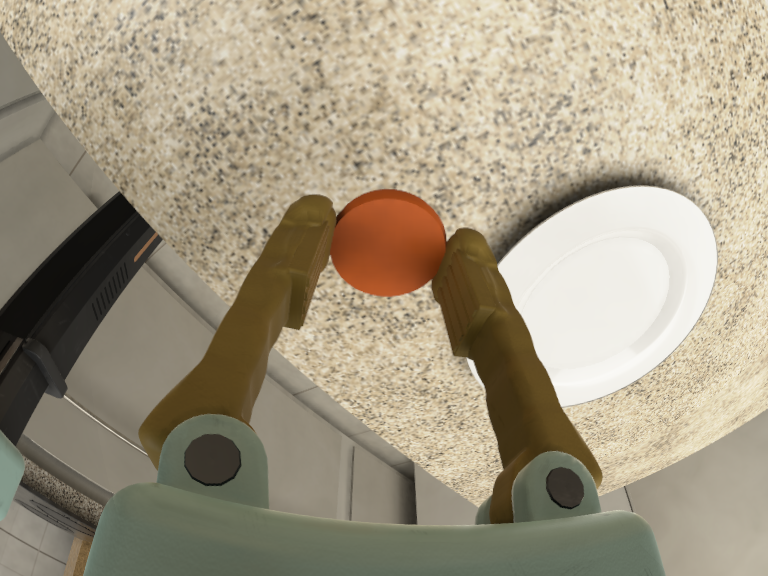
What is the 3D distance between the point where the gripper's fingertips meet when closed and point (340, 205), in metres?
0.15

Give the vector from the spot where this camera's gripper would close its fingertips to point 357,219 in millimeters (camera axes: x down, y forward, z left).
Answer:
(-8, -12, 10)

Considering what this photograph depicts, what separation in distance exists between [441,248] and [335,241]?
36 mm

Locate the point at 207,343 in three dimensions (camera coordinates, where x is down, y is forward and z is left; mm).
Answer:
(204, 1284, 648)

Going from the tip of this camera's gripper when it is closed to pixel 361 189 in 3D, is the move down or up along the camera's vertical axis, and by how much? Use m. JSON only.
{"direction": "up", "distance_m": 0.056}

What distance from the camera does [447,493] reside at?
178.0 cm

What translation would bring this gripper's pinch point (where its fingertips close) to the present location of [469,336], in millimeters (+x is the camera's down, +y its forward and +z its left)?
(28, -25, -24)

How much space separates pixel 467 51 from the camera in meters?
0.20

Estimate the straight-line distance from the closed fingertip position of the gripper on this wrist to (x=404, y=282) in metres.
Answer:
0.01

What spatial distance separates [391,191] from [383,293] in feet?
0.13

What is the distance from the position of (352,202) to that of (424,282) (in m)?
0.04

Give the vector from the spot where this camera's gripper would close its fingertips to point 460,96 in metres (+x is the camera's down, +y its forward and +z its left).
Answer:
(-0.110, 0.086, -0.048)

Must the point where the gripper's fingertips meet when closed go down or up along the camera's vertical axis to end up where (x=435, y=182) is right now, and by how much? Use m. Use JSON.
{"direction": "up", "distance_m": 0.060}

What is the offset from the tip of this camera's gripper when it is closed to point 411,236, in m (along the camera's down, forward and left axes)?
(-0.003, -0.008, -0.008)

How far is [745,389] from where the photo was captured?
0.47 metres

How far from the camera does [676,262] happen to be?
285mm

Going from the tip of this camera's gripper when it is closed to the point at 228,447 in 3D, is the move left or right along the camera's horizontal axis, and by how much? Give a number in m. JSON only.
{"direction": "left", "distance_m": 0.026}

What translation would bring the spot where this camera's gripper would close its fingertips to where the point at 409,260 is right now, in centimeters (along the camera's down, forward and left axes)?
(0.4, -0.2, -0.8)

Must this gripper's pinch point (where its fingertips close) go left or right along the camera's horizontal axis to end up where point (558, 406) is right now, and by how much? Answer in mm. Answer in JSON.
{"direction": "right", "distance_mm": 41}

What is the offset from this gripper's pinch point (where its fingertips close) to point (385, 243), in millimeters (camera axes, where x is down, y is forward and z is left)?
(-1, -7, 0)
